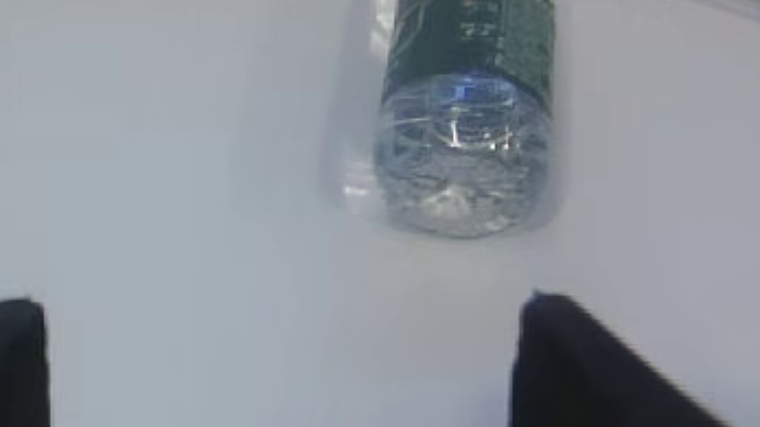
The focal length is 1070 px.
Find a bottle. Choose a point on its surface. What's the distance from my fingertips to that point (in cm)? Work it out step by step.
Where the fingertips would meet: pixel (279, 376), depth ≈ 12.0 cm
Bottle: pixel (465, 104), depth ≈ 35.5 cm
Forward = object depth - fingertip depth = 35.5 - 12.0 = 23.5 cm
Right of the fingertips ≈ 6.6 cm
Down from the fingertips ≈ -2.8 cm
Total distance = sqrt(forward^2 + right^2 + down^2) = sqrt(23.5^2 + 6.6^2 + (-2.8)^2) = 24.6 cm
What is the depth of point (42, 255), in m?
0.387
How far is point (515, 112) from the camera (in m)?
0.355
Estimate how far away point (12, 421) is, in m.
0.104
